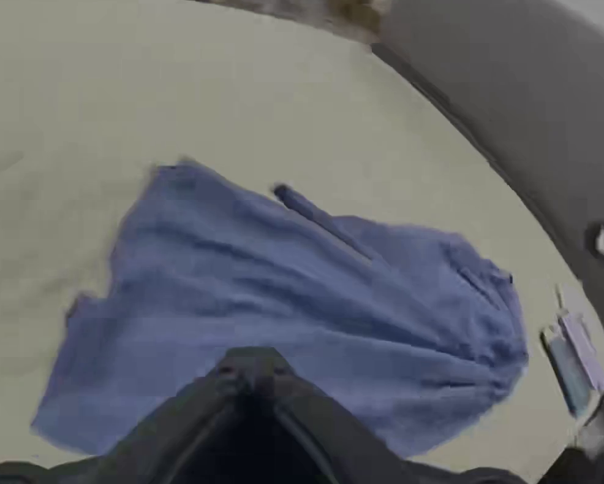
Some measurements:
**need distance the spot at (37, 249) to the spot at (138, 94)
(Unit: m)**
0.352 m.

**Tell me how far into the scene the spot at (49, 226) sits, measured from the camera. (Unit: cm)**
30.4 cm.

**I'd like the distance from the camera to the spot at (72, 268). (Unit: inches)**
11.4 in.

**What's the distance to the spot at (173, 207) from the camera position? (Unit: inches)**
14.7 in.

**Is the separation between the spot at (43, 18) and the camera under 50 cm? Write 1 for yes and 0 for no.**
0

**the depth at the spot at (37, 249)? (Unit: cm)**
28.2 cm.

